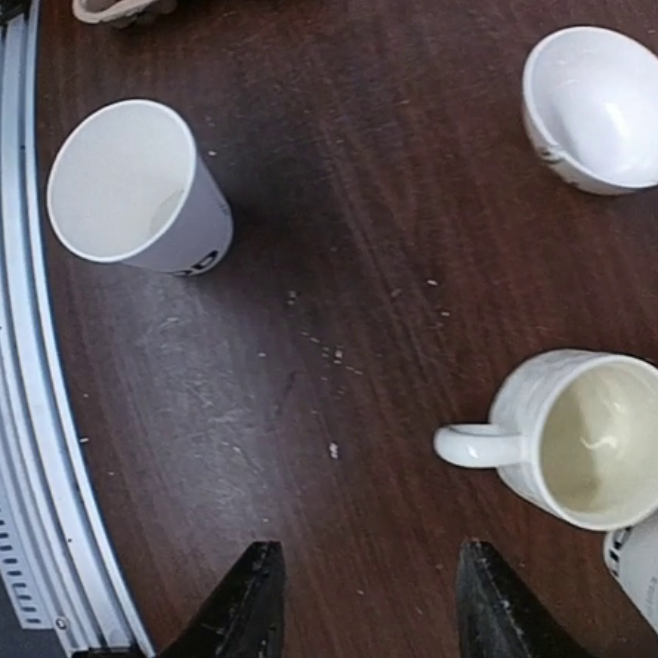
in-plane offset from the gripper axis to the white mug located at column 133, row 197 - Left by 150 millimeters / up by 29 millimeters
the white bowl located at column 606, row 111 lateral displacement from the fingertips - Right by 174 millimeters
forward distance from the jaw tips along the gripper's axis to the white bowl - 282 millimeters
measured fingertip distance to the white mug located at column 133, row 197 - 281 millimeters
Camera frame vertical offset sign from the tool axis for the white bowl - Up
